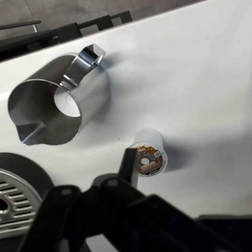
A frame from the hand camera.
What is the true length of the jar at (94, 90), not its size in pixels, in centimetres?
10.9
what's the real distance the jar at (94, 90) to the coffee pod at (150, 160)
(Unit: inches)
3.9
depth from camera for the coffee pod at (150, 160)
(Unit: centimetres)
29.3
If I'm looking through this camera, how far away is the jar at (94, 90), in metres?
0.258
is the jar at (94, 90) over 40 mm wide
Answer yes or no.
Yes.
